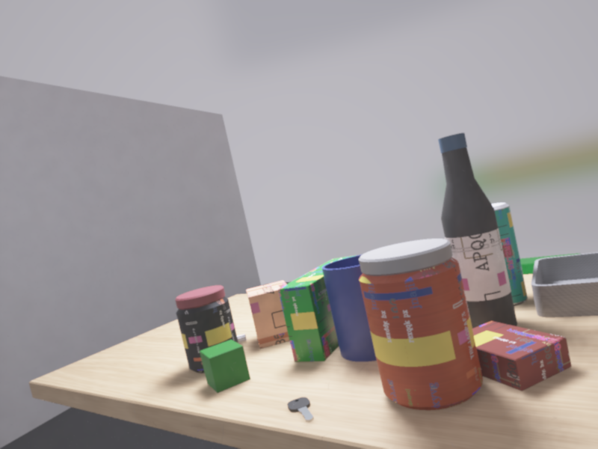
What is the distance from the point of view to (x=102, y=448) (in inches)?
95.23

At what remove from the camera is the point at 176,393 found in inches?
20.61

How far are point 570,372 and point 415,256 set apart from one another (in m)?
0.173

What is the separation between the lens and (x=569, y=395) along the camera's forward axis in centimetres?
33.6

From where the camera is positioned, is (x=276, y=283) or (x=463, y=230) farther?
(x=276, y=283)

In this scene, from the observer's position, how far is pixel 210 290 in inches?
23.04

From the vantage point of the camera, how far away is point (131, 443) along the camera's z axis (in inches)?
94.71

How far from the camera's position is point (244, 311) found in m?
0.894

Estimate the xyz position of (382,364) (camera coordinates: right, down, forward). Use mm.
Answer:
(73, 124, 379)

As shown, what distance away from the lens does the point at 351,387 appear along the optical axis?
0.434 meters

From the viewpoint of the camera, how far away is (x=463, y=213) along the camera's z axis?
48.5 centimetres

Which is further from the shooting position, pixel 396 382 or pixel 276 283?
pixel 276 283

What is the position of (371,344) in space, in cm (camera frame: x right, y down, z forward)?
(8.3, 13.6, 48.7)

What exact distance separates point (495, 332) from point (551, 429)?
4.99 inches

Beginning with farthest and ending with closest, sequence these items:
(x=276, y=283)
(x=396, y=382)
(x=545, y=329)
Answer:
1. (x=276, y=283)
2. (x=545, y=329)
3. (x=396, y=382)

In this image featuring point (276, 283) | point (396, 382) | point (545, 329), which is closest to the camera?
point (396, 382)

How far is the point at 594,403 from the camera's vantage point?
31.8cm

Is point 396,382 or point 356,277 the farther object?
point 356,277

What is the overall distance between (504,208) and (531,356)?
9.76 inches

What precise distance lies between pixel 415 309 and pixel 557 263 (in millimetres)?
386

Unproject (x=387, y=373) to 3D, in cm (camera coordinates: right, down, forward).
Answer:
(7.7, 12.9, 37.4)

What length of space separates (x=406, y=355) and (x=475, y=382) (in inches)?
2.51

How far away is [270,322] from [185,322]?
12.3cm
